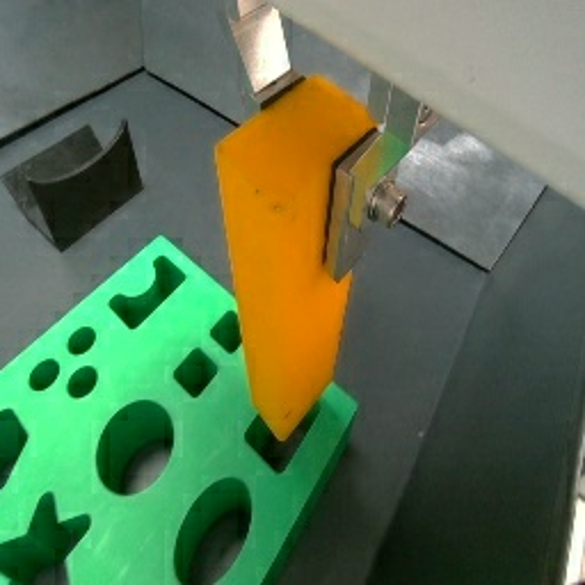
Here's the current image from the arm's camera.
<question>Okay, pixel <362, 19> versus pixel <266, 140>: which one's closer to the camera?
1. pixel <266, 140> 2. pixel <362, 19></question>
<answer>2. pixel <362, 19></answer>
<question>Okay, pixel <74, 508> versus pixel <222, 119>: which one's closer to the camera?
1. pixel <74, 508> 2. pixel <222, 119></question>
<answer>1. pixel <74, 508></answer>
<question>Okay, pixel <581, 375> versus pixel <433, 471>: which one's closer to the camera?
1. pixel <433, 471> 2. pixel <581, 375></question>
<answer>2. pixel <581, 375></answer>
<question>What's the camera's distance to pixel <433, 149>?
1. 21.7 centimetres 2. 85.9 centimetres 3. 43.2 centimetres</question>
<answer>3. 43.2 centimetres</answer>
<question>Estimate, in the real 3D scene, the distance from pixel <433, 149> to pixel <74, 508>.
1. 31.2 centimetres 2. 44.2 centimetres</question>
<answer>2. 44.2 centimetres</answer>
